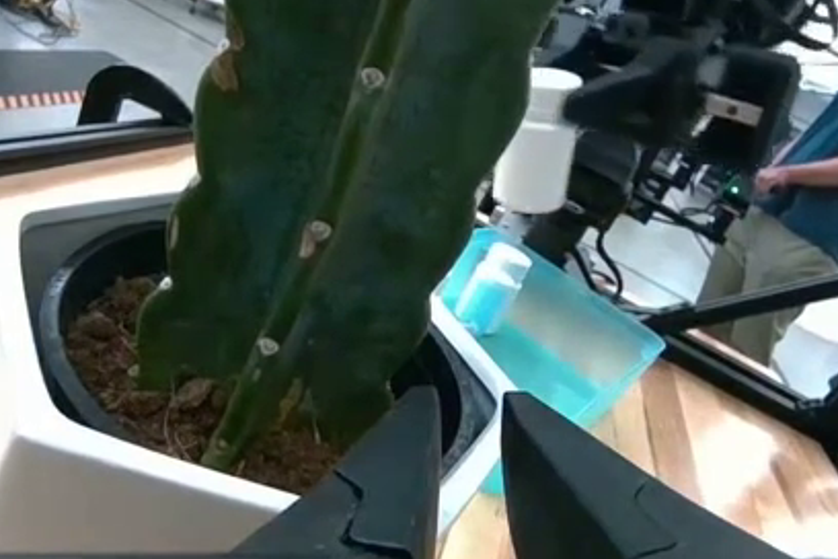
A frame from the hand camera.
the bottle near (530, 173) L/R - Right.
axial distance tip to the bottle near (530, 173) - 26.4 centimeters.
